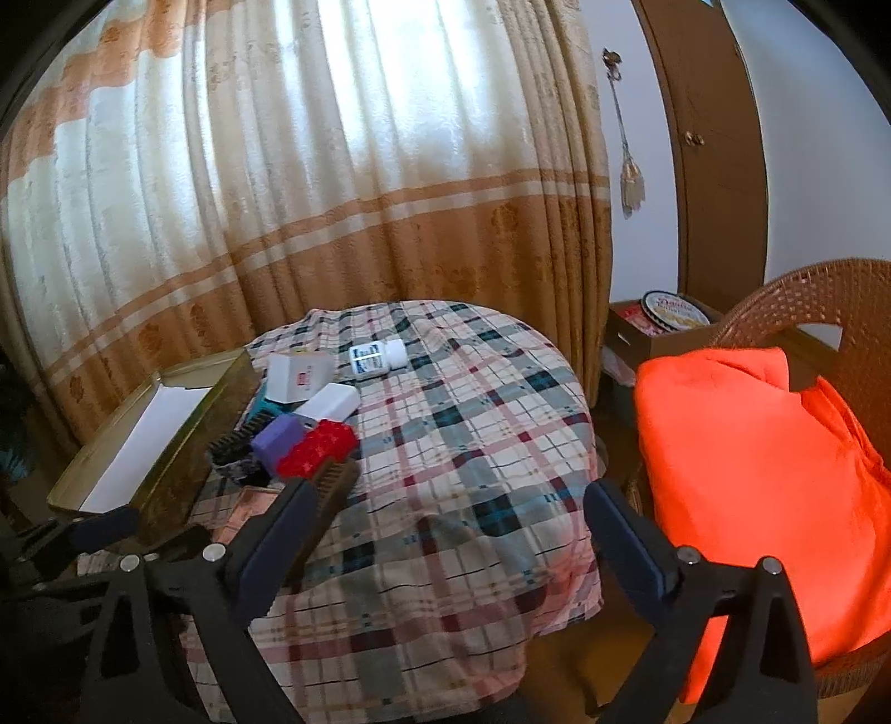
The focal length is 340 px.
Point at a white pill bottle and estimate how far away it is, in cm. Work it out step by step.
Pixel: (376, 358)
Endpoints: (350, 364), (406, 351)
Size in the image = √((406 − 350)² + (364 − 351)²) = 57 px
True size ≈ 5.7 cm
Distance from the camera = focal length × true size ÷ size in the image = 340 × 5.7 ÷ 57 = 34.0 cm
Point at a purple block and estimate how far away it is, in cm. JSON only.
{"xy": [285, 431], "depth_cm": 23.4}
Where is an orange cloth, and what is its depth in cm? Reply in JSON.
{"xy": [710, 403], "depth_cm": 35.5}
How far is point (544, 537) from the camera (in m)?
0.156
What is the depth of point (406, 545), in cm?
16.7
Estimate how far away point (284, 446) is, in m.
0.232
